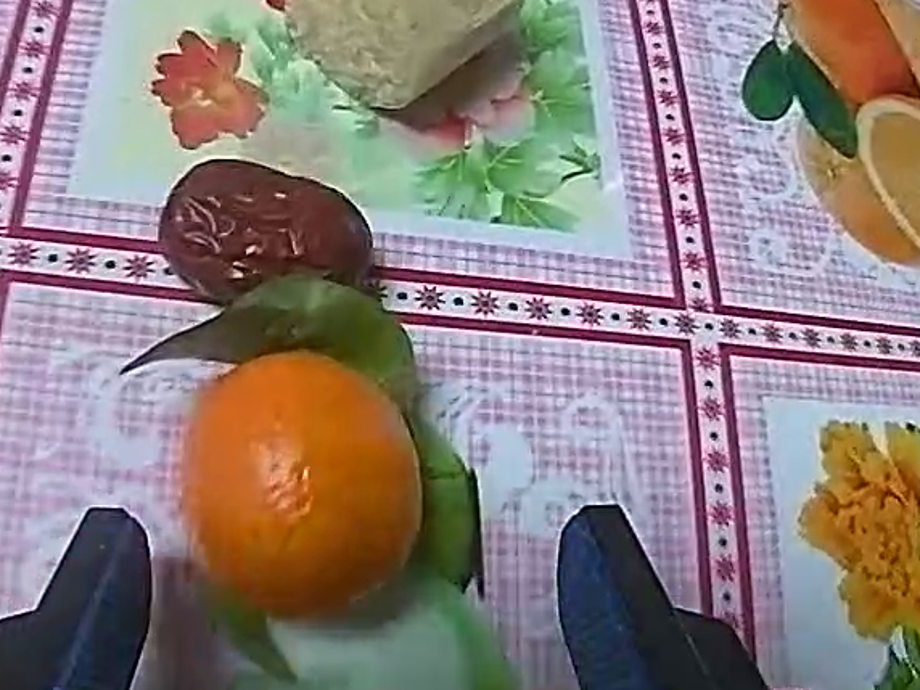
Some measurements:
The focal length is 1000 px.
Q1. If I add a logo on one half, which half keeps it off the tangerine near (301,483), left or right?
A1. right

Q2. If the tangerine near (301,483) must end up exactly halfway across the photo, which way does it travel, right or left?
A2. right

